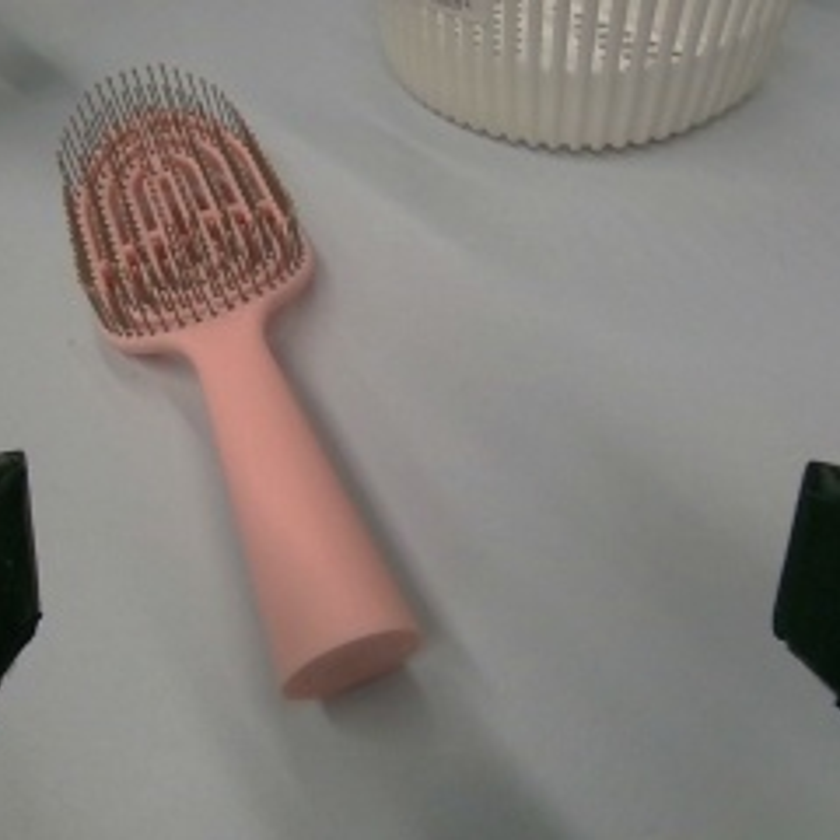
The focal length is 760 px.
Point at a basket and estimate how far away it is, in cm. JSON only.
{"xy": [586, 61], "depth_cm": 23.0}
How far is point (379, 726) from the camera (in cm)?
16.0
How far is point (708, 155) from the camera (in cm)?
25.0
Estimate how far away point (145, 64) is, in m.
0.347
